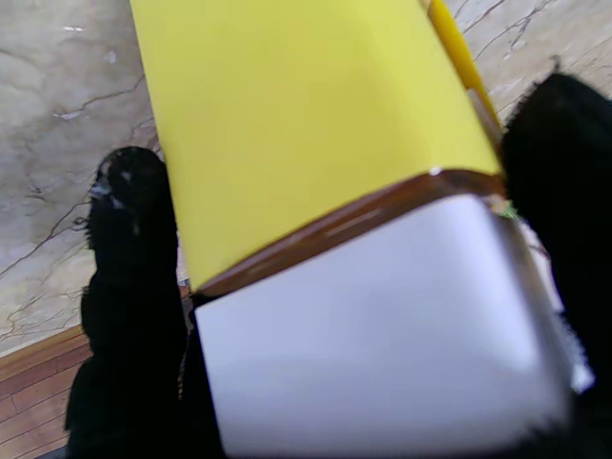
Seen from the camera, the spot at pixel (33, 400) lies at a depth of 47.8 centimetres.
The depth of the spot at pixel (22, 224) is 17.8 centimetres.
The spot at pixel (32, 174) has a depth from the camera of 15.4 centimetres.
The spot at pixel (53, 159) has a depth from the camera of 15.2 centimetres.
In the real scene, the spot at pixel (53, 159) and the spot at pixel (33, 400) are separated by 51.1 centimetres, point to point.
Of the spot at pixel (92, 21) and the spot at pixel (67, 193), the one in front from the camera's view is the spot at pixel (92, 21).
